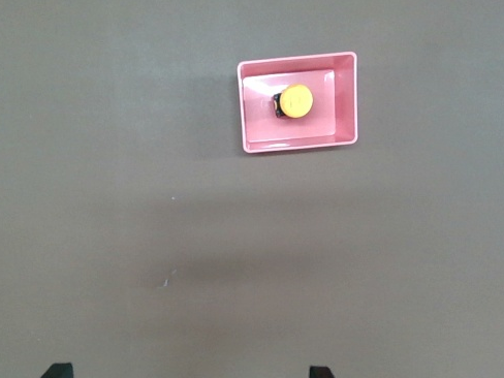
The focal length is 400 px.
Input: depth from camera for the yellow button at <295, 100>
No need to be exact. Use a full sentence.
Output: In this image, the depth of the yellow button at <295, 100> is roughly 477 millimeters.
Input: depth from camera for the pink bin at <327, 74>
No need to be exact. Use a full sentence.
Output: In this image, the depth of the pink bin at <327, 74> is roughly 545 millimeters.
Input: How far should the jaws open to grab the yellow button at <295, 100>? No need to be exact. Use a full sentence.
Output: A grasp on the yellow button at <295, 100> requires a jaw opening of about 40 millimeters.
